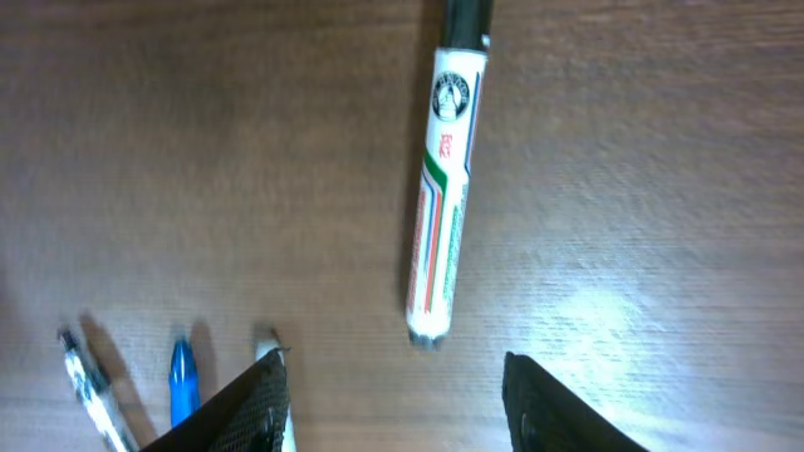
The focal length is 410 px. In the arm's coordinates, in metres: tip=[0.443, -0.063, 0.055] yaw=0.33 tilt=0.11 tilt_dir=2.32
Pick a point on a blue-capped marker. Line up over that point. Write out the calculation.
Blue-capped marker: at (185, 383)
Going straight down, the gripper lands at: (405, 276)
Error right in the image ≈ -0.093 m
Error up in the image ≈ -0.056 m
Image right, in the arm's axes = (cos(yaw), sin(yaw)) = (cos(0.33), sin(0.33)) = (0.946, 0.324)
Image up, in the arm's axes = (-sin(yaw), cos(yaw)) = (-0.324, 0.946)
Move = error right × image right + error up × image up = -0.093 × (0.946, 0.324) + (-0.056) × (-0.324, 0.946) = (-0.070, -0.083) m
Goal = tip + move = (0.443, -0.063) + (-0.070, -0.083) = (0.373, -0.146) m
Distance to move = √((-0.070)² + (-0.083)²) = 0.109 m
Lined up already (within 0.02 m)? 0.109 ≥ 0.02, so no
